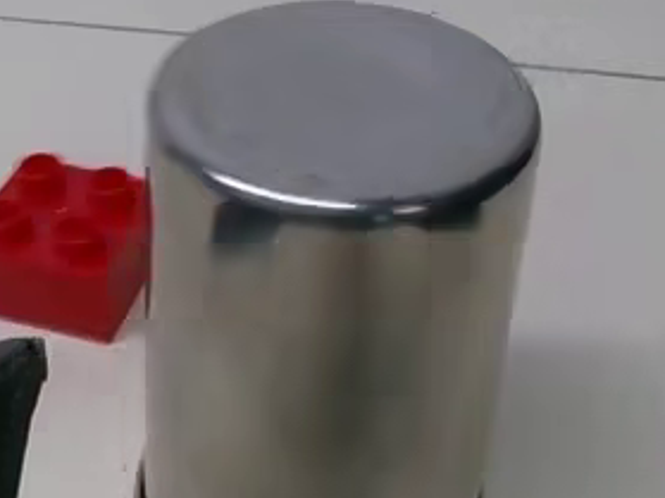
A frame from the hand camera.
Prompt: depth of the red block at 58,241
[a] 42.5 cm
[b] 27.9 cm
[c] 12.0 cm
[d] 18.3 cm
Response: d

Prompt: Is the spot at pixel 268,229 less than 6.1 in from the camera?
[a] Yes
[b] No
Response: a

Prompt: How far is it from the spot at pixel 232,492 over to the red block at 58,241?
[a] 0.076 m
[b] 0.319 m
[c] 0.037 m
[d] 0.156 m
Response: a

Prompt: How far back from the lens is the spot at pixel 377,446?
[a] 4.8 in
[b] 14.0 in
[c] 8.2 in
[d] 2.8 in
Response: a

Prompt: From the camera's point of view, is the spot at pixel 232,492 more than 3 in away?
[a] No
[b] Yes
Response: b

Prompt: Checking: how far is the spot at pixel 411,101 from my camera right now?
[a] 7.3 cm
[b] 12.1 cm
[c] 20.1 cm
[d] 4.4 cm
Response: b

